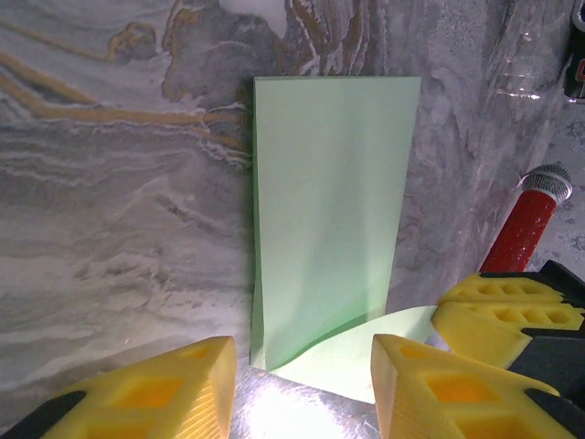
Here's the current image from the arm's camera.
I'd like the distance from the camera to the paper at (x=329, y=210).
around 0.129 metres

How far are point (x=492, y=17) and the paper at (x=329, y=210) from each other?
around 0.162 metres

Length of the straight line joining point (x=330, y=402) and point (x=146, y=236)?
around 0.168 metres

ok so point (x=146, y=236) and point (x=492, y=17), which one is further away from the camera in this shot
point (x=492, y=17)

